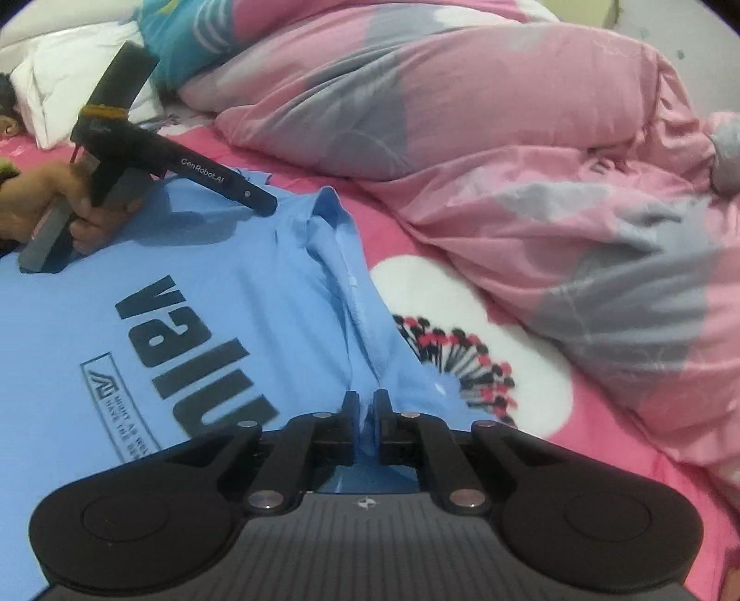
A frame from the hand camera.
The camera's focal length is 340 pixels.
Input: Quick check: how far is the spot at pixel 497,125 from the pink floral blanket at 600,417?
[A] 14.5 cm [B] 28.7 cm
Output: [B] 28.7 cm
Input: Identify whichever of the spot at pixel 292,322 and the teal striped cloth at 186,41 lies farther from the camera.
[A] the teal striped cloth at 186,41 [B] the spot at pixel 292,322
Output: [A] the teal striped cloth at 186,41
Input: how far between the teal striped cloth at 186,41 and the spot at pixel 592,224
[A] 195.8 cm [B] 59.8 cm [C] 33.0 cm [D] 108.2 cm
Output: [B] 59.8 cm
